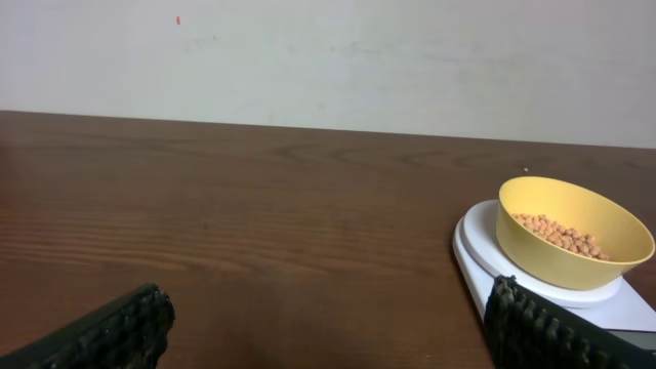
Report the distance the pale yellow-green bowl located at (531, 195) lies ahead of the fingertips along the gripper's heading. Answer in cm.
23.1 cm
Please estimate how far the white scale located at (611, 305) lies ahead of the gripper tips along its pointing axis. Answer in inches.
5.4 in
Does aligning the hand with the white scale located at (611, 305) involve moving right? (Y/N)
Y
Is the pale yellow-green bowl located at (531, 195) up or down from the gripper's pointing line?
down
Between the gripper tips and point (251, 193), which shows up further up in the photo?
point (251, 193)
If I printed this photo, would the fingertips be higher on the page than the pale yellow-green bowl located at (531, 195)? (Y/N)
N
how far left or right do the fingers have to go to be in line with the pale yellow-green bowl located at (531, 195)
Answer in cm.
20.7 cm to the right
